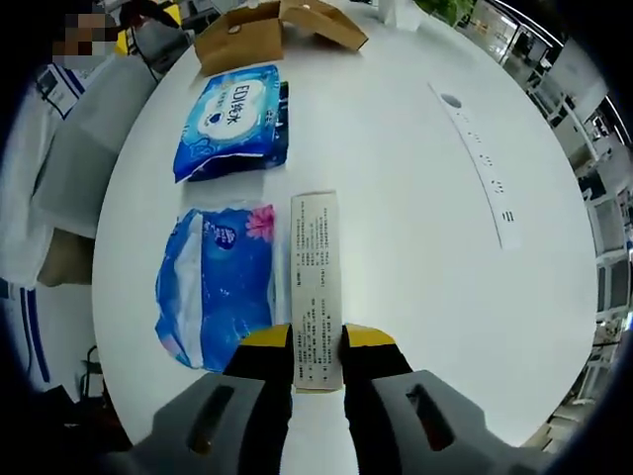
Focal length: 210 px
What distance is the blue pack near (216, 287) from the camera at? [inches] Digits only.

4.5

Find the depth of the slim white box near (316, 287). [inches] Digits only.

4.2

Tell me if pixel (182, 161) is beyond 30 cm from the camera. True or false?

false

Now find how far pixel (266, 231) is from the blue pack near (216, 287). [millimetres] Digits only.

55

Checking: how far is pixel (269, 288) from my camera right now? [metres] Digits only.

0.139

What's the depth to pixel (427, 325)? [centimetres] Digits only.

15.8

